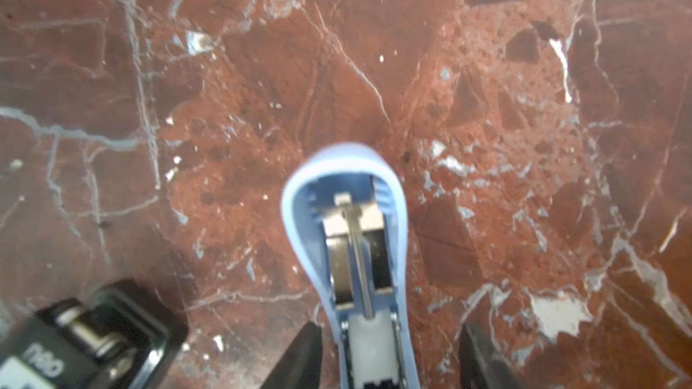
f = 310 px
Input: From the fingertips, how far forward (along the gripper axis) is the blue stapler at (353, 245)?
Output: That'd be 0.006 meters.
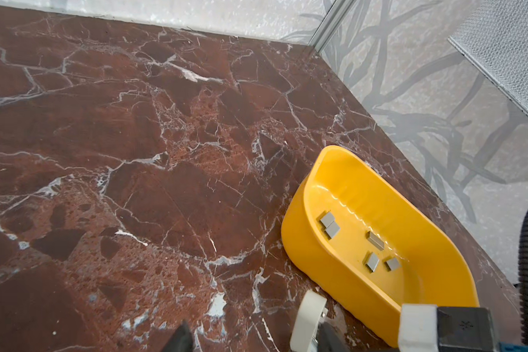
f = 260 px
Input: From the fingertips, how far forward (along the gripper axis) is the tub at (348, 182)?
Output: That'd be 0.265 meters.
